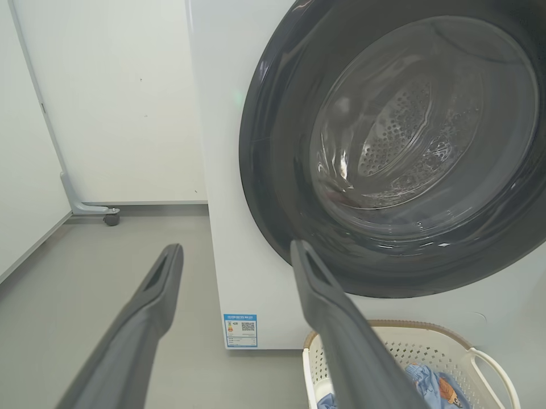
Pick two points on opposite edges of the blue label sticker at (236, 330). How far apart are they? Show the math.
True span ≈ 6.2 cm
Edge pixels: (225, 330), (256, 330)
Span in the image = 256 - 225 = 31 px
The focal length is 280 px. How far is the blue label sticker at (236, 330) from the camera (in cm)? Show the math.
Distance from the camera = focal length * true span / span in the image = 280 * 6.2 / 31 = 56.0 cm
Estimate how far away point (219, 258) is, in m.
0.473
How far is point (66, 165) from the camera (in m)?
0.985
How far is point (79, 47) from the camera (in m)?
0.790
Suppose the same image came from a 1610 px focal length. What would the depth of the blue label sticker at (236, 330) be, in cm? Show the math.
Distance from the camera = focal length * true span / span in the image = 1610 * 6.2 / 31 = 322.0 cm
